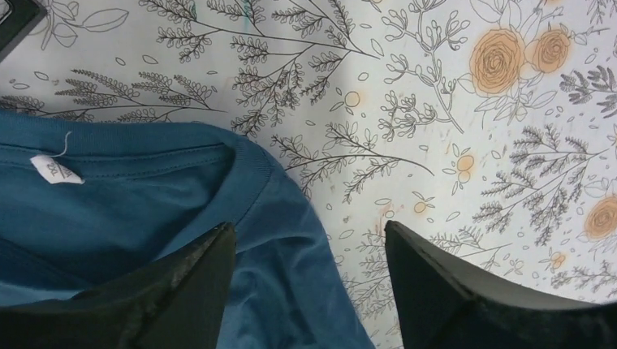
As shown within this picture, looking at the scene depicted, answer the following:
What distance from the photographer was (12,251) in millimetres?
169

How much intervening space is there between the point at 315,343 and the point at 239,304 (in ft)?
0.19

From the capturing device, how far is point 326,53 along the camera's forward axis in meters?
0.19

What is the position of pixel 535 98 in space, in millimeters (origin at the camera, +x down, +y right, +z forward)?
(-51, 151, 233)

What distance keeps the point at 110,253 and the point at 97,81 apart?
0.288 ft

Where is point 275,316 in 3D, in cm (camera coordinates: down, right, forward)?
(8.8, -2.0, 21.4)

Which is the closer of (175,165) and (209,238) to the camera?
(209,238)

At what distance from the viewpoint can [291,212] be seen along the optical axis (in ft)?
0.63

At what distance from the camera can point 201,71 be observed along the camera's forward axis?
17.7cm

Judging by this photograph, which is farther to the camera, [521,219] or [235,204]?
[521,219]

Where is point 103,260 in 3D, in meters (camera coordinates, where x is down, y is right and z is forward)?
(0.045, -0.109, 0.184)

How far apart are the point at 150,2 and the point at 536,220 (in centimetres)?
29.4

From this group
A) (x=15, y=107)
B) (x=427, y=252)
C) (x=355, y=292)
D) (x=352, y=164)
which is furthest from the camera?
(x=355, y=292)

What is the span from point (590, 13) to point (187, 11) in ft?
0.80

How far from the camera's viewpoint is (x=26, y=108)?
16.3 centimetres

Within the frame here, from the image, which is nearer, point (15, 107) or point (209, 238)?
point (209, 238)

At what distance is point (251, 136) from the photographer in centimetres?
19.3

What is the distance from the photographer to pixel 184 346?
9.1 cm

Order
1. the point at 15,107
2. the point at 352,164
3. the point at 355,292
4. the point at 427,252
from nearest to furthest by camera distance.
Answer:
the point at 427,252
the point at 15,107
the point at 352,164
the point at 355,292

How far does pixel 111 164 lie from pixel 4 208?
54mm

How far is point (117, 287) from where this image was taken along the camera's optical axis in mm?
80

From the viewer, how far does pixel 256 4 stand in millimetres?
174

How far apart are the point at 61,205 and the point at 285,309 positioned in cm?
13.5
